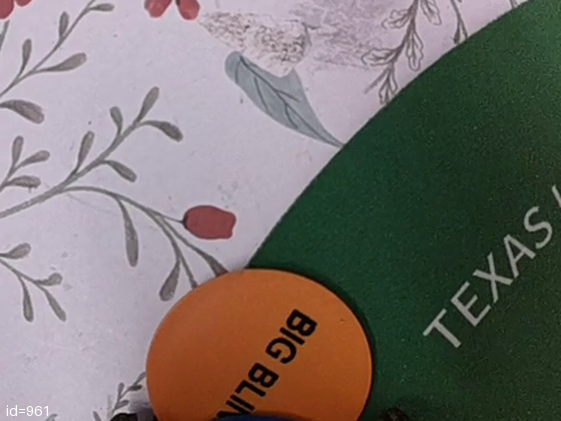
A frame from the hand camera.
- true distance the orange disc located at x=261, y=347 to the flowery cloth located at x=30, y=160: 6.7 cm.
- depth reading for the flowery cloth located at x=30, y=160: 9.0 cm.
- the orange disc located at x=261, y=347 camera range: 8.9 cm.
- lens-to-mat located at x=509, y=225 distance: 9.8 cm.
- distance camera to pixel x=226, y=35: 9.4 cm.
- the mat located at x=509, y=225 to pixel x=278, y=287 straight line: 5.8 cm.
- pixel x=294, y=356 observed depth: 9.0 cm.
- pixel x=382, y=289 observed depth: 9.5 cm.
